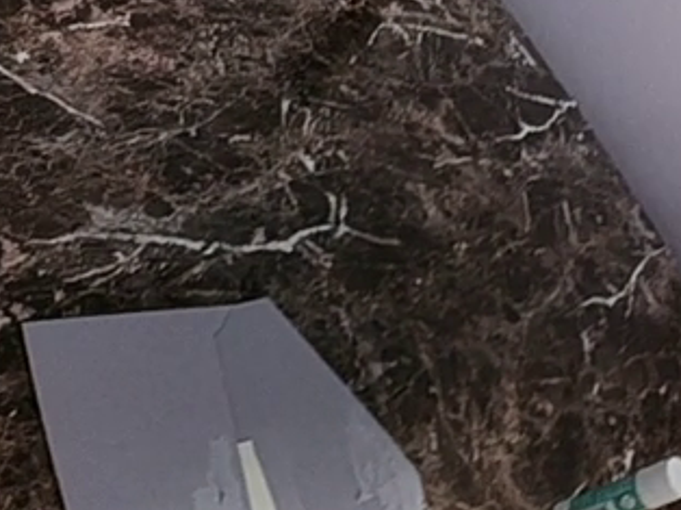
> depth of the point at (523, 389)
46.1cm.
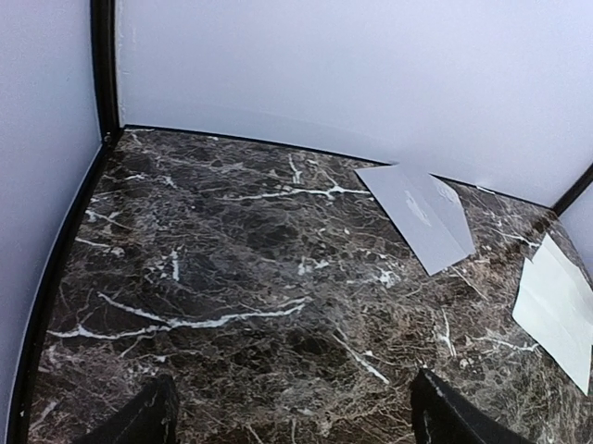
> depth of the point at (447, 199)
51.6cm.
